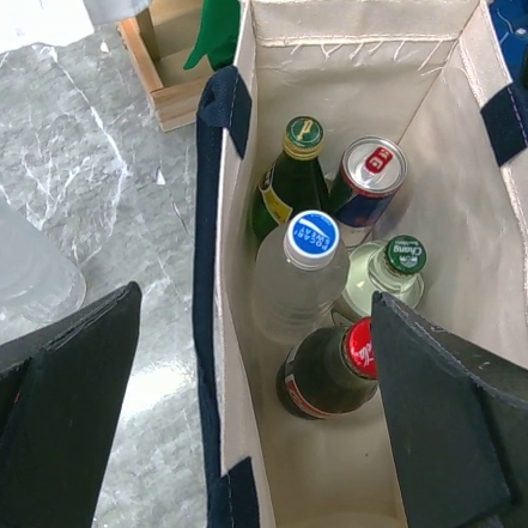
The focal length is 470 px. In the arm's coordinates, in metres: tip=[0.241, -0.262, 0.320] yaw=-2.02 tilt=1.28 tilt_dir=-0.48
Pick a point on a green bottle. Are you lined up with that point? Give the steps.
Green bottle: at (292, 187)
Spot straight below the gripper: (238, 390)
Gap right in the picture: about 0.033 m
Gap up in the picture: about 0.136 m
Picture right, in the arm's axes = (cos(yaw), sin(yaw)) = (cos(-2.02), sin(-2.02)) = (-0.434, -0.901)
Picture up, in the arm's axes = (-sin(yaw), cos(yaw)) = (0.901, -0.434)
Move = gap right * picture right + gap up * picture up = 0.033 * (-0.434, -0.901) + 0.136 * (0.901, -0.434) = (0.108, -0.089) m
Target = tip + move = (0.241, -0.262) + (0.108, -0.089) = (0.349, -0.351) m
Length of the move = sqrt(0.108^2 + (-0.089)^2) = 0.140 m
Lined up (within 0.02 m)? 0.140 >= 0.02, so no
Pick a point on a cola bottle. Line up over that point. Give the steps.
Cola bottle: at (327, 375)
Spot straight below the gripper: (238, 390)
Gap right in the picture: about 0.045 m
Gap up in the picture: about -0.009 m (measured in the arm's xy plane; from this camera angle, the point appears above the landing spot)
Picture right, in the arm's axes = (cos(yaw), sin(yaw)) = (cos(-2.02), sin(-2.02)) = (-0.434, -0.901)
Picture up, in the arm's axes = (-sin(yaw), cos(yaw)) = (0.901, -0.434)
Move = gap right * picture right + gap up * picture up = 0.045 * (-0.434, -0.901) + (-0.009) * (0.901, -0.434) = (-0.028, -0.037) m
Target = tip + move = (0.241, -0.262) + (-0.028, -0.037) = (0.213, -0.299) m
Length of the move = sqrt((-0.028)^2 + (-0.037)^2) = 0.046 m
Lined up before moving (within 0.02 m)? 0.046 >= 0.02, so no
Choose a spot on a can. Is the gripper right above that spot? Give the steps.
Can: at (372, 171)
Spot straight below the gripper: (238, 390)
Gap right in the picture: about 0.098 m
Gap up in the picture: about 0.155 m
Picture right, in the arm's axes = (cos(yaw), sin(yaw)) = (cos(-2.02), sin(-2.02)) = (-0.434, -0.901)
Picture up, in the arm's axes = (-sin(yaw), cos(yaw)) = (0.901, -0.434)
Move = gap right * picture right + gap up * picture up = 0.098 * (-0.434, -0.901) + 0.155 * (0.901, -0.434) = (0.097, -0.156) m
Target = tip + move = (0.241, -0.262) + (0.097, -0.156) = (0.338, -0.418) m
Length of the move = sqrt(0.097^2 + (-0.156)^2) = 0.184 m
Lined up (within 0.02 m)? 0.184 >= 0.02, so no
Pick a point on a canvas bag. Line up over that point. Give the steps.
Canvas bag: at (404, 70)
Spot straight below the gripper: (238, 390)
Gap right in the picture: about 0.098 m
Gap up in the picture: about 0.184 m
Picture right, in the arm's axes = (cos(yaw), sin(yaw)) = (cos(-2.02), sin(-2.02)) = (-0.434, -0.901)
Picture up, in the arm's axes = (-sin(yaw), cos(yaw)) = (0.901, -0.434)
Move = gap right * picture right + gap up * picture up = 0.098 * (-0.434, -0.901) + 0.184 * (0.901, -0.434) = (0.123, -0.168) m
Target = tip + move = (0.241, -0.262) + (0.123, -0.168) = (0.364, -0.430) m
Length of the move = sqrt(0.123^2 + (-0.168)^2) = 0.208 m
Lined up before moving (within 0.02 m)? 0.208 >= 0.02, so no
